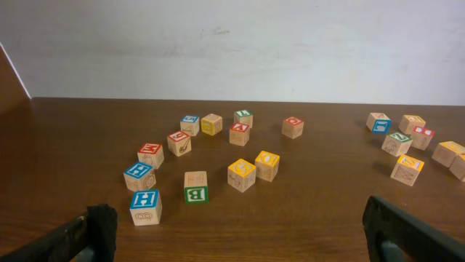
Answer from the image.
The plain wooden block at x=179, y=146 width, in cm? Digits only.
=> 4.0
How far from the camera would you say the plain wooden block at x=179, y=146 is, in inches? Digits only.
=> 15.6
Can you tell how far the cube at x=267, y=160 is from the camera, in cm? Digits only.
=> 35.0
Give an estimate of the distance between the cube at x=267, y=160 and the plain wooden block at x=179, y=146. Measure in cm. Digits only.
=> 14.8
